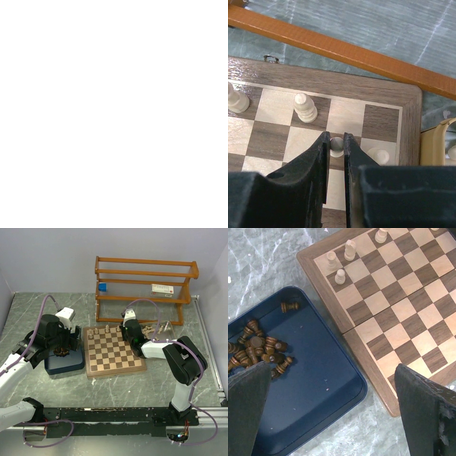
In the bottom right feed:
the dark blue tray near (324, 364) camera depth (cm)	34.3
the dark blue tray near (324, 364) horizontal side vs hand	left
